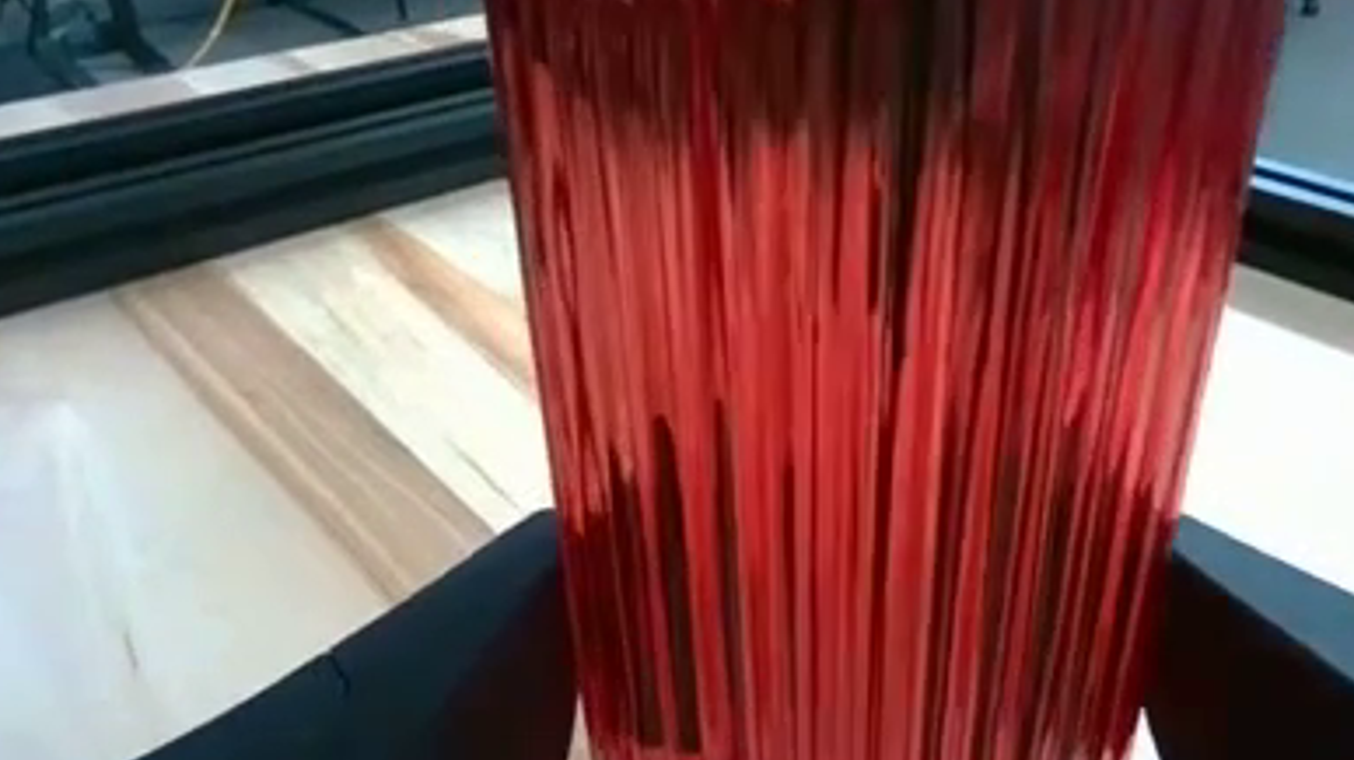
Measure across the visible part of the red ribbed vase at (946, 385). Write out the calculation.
True size ≈ 4.5 cm
Endpoints: (540, 385), (1205, 385)
Apparent size = 1205 - 540 = 665 px
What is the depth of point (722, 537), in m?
0.075
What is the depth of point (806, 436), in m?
0.070
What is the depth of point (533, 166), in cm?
7.1
